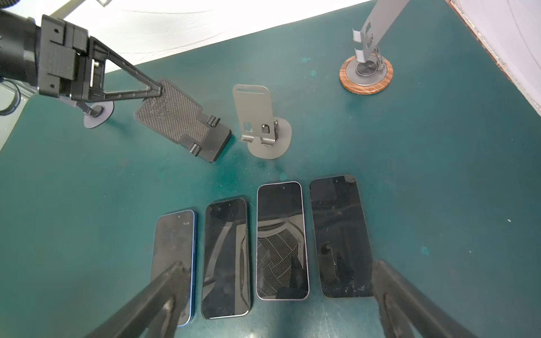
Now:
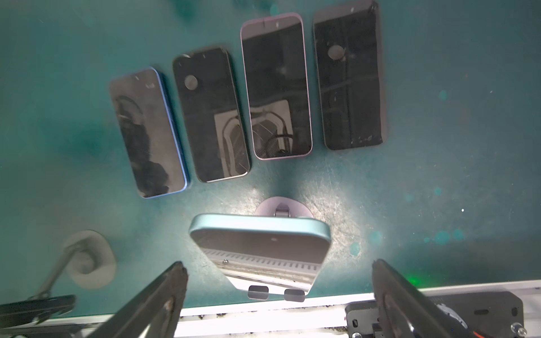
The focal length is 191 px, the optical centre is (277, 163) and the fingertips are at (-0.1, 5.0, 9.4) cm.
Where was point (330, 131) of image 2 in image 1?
[325, 278]
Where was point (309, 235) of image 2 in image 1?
out of view
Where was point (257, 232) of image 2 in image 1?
out of view
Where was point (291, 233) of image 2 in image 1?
out of view
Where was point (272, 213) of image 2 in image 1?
out of view
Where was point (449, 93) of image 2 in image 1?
[430, 249]
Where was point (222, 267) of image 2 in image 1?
out of view
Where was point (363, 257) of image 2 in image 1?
out of view
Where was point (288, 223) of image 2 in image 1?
out of view
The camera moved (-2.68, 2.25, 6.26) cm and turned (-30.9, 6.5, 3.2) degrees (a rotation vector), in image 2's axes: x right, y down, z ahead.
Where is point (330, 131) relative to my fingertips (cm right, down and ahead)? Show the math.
Same point in image 1: (325, 278)
Lens distortion: small
Without the rotation = (325, 278) rotated by (30.9, -6.5, -3.2) degrees = (300, 161)
Shift in x = 300 - 330 = -30 px
Pixels from centre = 300 - 277 = 23 px
Depth = (focal length * move right - pixels from centre * move ahead) / shift = (191 * (-2.68) - 23 * 6.26) / (-30) = (-511.88 - 143.98) / (-30) = -655.86 / (-30) = 21.9 cm
Right of the camera ≈ 6.0 cm
Down from the camera ≈ -3.4 cm
Offset = (right, down, depth) - fingertips = (6.0, -3.4, 21.9) - (-0.1, 5.0, 9.4) = (6.1, -8.4, 12.5) cm
Between the fingers? no
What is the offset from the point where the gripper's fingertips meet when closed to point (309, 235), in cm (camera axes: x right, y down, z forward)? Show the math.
Same point in image 1: out of view, so can't triangulate
Estimated depth ≈ 8.1 cm
Right of the camera ≈ 1.4 cm
Down from the camera ≈ 2.8 cm
Offset = (right, down, depth) - fingertips = (1.4, 2.8, 8.1) - (-0.1, 5.0, 9.4) = (1.5, -2.2, -1.3) cm
Between the fingers? no
